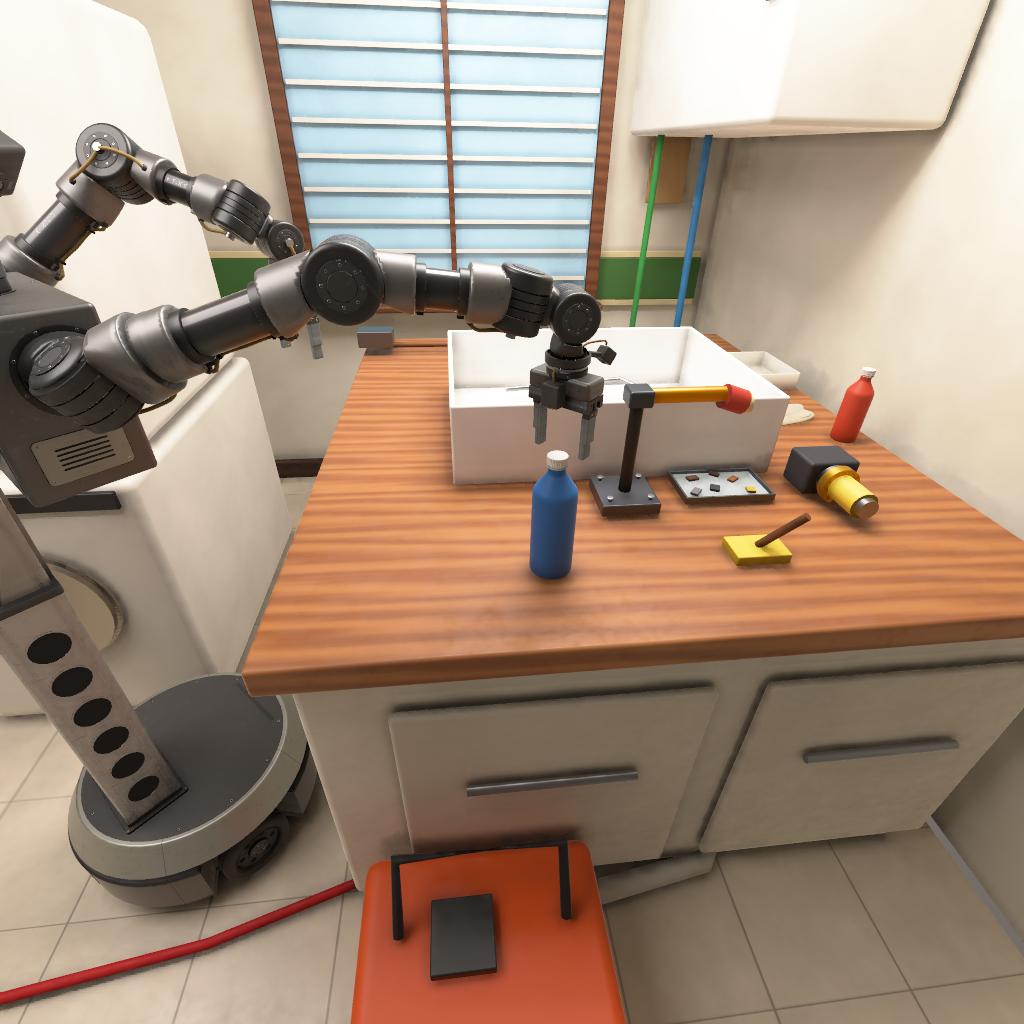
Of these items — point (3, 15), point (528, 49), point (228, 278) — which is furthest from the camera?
point (228, 278)

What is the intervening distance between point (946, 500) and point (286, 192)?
2636 millimetres

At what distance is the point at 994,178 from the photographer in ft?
4.127

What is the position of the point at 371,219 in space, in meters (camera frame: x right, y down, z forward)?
(-0.610, -1.271, 2.340)

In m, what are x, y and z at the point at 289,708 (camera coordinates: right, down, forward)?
(-0.620, 0.548, 1.501)

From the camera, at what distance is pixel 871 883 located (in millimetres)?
1373

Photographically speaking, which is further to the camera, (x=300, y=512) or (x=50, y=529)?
(x=300, y=512)

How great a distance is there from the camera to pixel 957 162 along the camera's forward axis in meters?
1.347

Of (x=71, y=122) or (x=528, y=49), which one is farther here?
(x=528, y=49)

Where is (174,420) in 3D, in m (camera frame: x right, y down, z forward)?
(-1.016, -0.275, 1.620)

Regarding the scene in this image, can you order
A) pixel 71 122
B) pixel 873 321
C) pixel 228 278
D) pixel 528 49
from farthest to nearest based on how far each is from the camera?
pixel 228 278
pixel 528 49
pixel 873 321
pixel 71 122

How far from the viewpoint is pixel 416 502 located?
47.56 inches

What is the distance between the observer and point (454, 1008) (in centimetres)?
93.5

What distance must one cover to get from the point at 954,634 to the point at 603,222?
2178mm

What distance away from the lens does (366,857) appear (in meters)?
1.235

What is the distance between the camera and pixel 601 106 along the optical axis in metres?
2.209

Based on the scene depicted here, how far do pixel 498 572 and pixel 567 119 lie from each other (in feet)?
7.026

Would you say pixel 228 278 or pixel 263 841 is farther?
pixel 228 278

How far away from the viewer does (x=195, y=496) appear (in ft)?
5.403

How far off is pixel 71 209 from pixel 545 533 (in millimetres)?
1022

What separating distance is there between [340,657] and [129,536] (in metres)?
0.934

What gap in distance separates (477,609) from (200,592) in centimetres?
115.2

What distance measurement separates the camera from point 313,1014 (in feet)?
3.773
